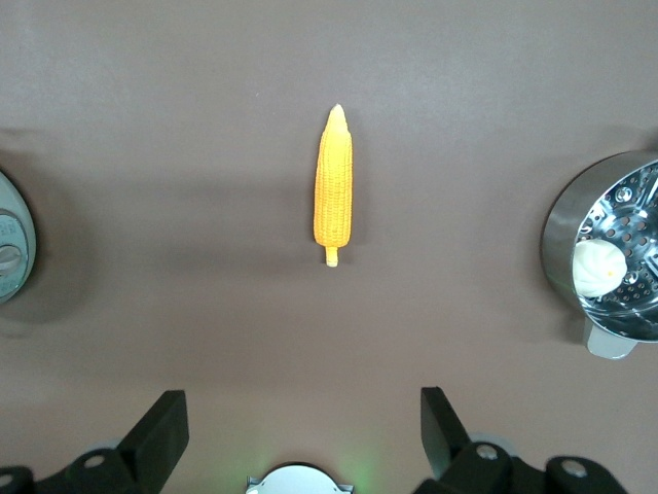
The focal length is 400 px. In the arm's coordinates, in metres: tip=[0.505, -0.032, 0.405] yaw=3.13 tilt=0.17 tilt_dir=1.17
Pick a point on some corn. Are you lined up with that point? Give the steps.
Corn: pixel (332, 218)
Where the gripper would land: (338, 218)
Error right in the image ≈ -0.008 m
Error up in the image ≈ 0.000 m
Image right, in the arm's axes = (cos(yaw), sin(yaw)) = (cos(3.13), sin(3.13)) = (-1.000, 0.012)
Image up, in the arm's axes = (-sin(yaw), cos(yaw)) = (-0.012, -1.000)
Move = error right · image right + error up · image up = -0.008 · (-1.000, 0.012) + 0.000 · (-0.012, -1.000) = (0.008, 0.000) m
Goal = tip + move = (0.505, -0.032) + (0.008, 0.000) = (0.513, -0.032) m
Distance to move = √(0.008² + 0.000²) = 0.008 m
Lined up (within 0.02 m)? 0.008 < 0.02, so yes
